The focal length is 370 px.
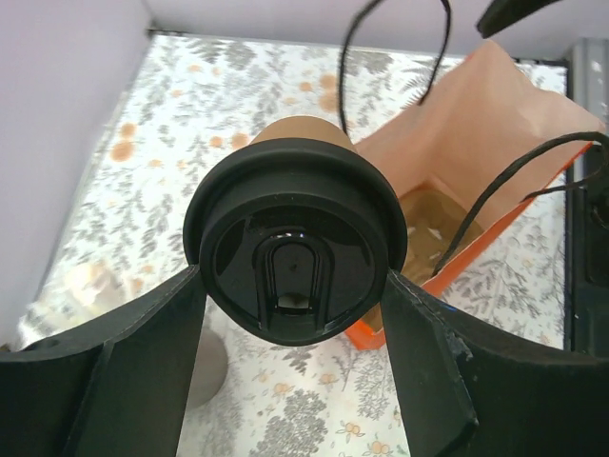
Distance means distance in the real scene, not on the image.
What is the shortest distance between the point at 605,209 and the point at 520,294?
0.16 m

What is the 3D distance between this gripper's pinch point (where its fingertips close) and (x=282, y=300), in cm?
1.1

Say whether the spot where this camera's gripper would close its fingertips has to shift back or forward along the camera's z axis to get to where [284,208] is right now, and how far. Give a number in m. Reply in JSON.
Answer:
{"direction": "back", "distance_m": 0.023}

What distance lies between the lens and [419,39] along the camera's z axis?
61.0 centimetres

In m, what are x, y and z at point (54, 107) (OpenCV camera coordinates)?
(-0.366, -0.188, 0.557)

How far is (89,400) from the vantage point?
0.218ft

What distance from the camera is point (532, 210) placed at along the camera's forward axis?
1.641 feet

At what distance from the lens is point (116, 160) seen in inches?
24.24

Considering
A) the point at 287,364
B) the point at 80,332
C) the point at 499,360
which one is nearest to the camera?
the point at 499,360

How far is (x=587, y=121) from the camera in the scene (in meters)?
0.25

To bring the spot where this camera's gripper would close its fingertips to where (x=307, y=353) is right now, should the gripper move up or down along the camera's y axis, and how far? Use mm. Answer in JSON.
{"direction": "down", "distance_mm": 137}

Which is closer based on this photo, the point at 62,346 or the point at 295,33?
the point at 62,346

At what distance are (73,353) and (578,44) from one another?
2.496 feet

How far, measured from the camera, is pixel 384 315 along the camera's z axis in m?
0.14

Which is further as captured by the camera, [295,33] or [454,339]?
[295,33]

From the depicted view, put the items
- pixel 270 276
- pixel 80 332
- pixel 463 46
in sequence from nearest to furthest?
pixel 80 332
pixel 270 276
pixel 463 46

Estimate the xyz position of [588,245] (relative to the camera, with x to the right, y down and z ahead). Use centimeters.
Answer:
(37.3, 1.7, 47.2)

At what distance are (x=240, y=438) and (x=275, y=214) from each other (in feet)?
1.37

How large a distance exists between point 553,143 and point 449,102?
0.283 feet

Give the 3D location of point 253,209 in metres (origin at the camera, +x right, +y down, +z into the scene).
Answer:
(-0.014, -0.007, 0.123)

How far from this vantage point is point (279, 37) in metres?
0.68

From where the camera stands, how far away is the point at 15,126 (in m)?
0.50

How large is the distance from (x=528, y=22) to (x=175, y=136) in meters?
0.58

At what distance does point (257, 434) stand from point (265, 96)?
501mm

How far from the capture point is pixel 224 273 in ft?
0.46

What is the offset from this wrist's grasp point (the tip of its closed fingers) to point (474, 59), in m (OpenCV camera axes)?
(0.139, -0.151, 0.136)

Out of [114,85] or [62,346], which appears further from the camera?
[114,85]
